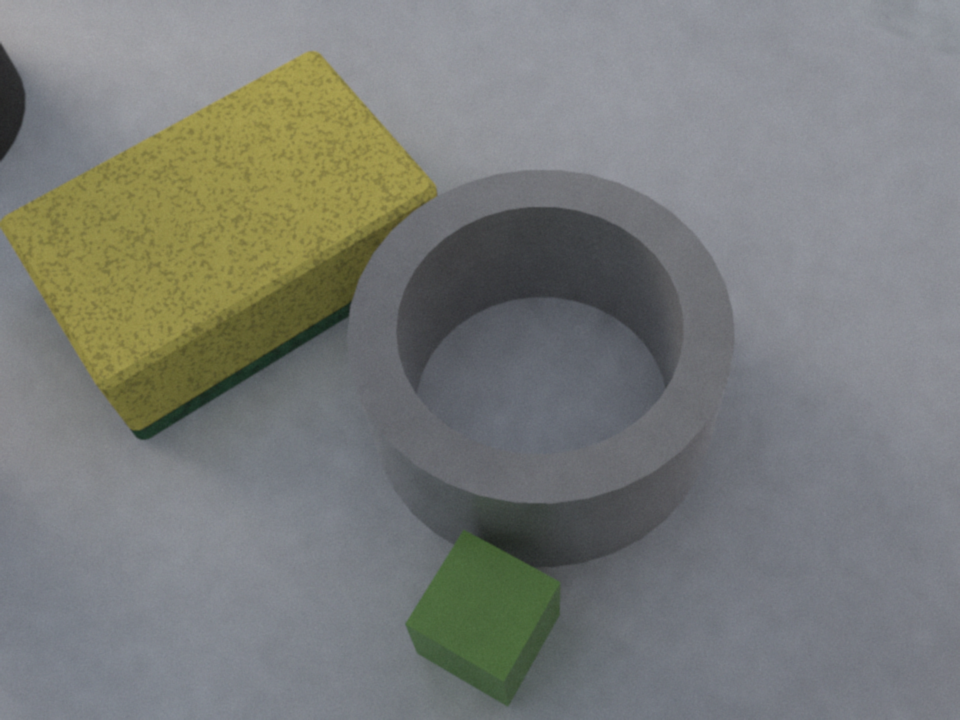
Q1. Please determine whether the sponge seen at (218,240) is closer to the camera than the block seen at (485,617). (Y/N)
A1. N

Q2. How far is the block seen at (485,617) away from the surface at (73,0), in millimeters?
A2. Looks like 300 mm.

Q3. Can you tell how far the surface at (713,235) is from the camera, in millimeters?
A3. I'd say 369 mm.

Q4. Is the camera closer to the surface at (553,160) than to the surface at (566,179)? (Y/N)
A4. N

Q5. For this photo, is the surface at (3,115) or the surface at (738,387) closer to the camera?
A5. The closer one is the surface at (738,387).

